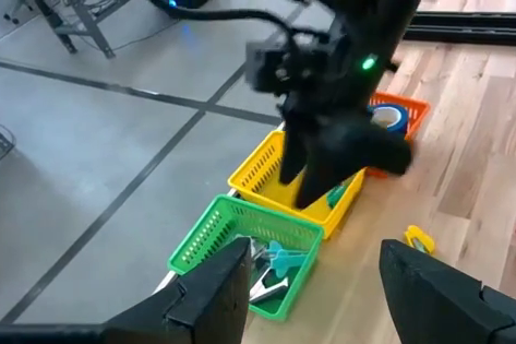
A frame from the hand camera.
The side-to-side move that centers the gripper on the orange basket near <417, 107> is 170 millimetres to the right.
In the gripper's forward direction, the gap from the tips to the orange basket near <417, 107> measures 402 millimetres.
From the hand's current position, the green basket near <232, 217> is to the left.
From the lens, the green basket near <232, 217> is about 468 millimetres away.
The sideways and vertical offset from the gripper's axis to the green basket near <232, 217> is 80 millimetres to the left and 127 millimetres down.
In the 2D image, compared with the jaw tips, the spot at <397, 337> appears lower.
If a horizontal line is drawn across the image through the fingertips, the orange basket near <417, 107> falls above it.
